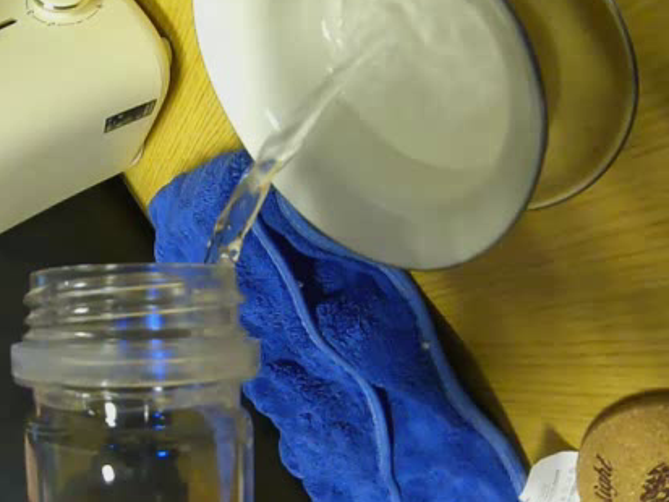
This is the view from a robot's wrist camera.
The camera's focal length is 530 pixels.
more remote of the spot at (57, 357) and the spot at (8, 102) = spot at (8, 102)
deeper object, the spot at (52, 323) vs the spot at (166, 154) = spot at (166, 154)
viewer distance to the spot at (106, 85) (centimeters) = 22.9
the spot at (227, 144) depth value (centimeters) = 27.9
